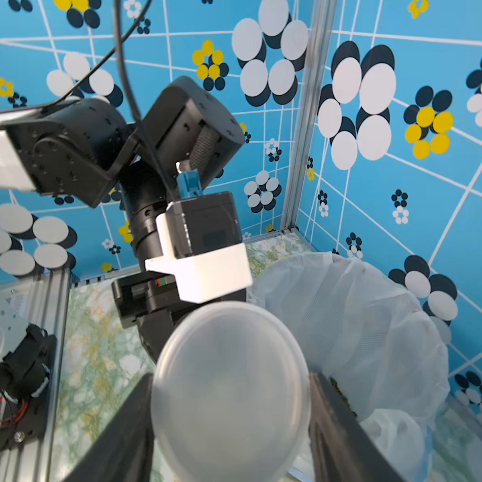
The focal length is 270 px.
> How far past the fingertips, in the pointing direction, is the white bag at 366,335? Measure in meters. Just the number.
0.252
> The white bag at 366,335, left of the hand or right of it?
right
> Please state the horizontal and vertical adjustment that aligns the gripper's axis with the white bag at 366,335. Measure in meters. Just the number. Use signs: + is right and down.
0.223, 0.231
